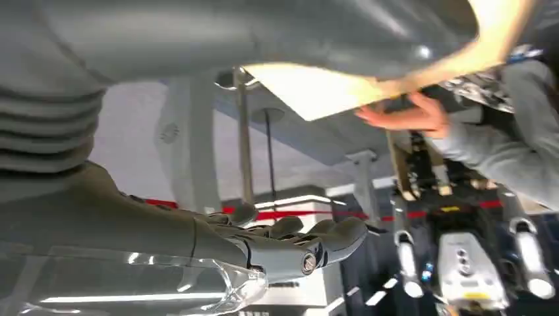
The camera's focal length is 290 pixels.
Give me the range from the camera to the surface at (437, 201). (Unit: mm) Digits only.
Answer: 1666
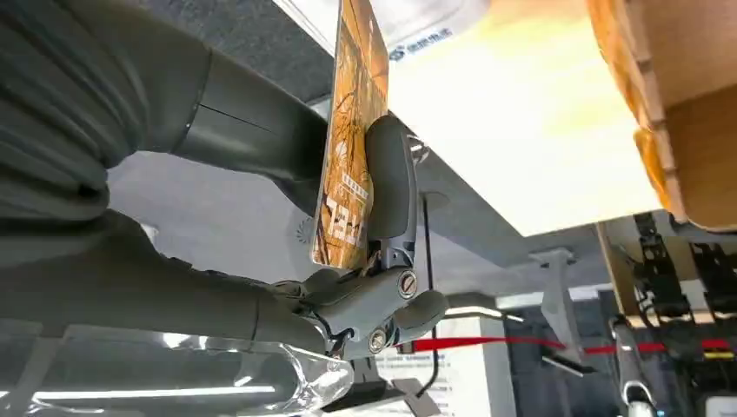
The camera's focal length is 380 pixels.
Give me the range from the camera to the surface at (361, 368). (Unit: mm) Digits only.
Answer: 1110
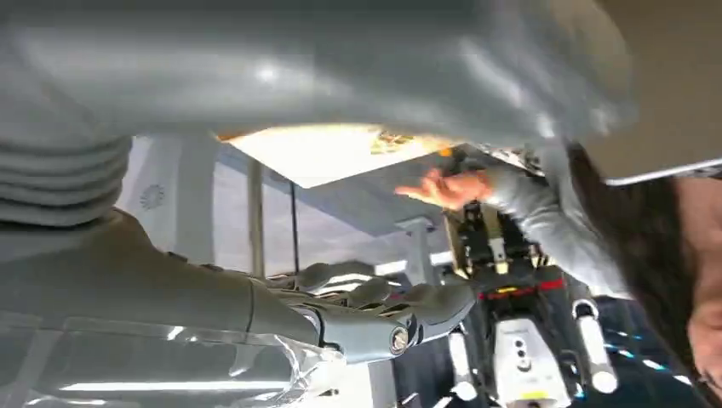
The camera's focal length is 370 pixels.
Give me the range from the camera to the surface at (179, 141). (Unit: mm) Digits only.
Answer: 1287
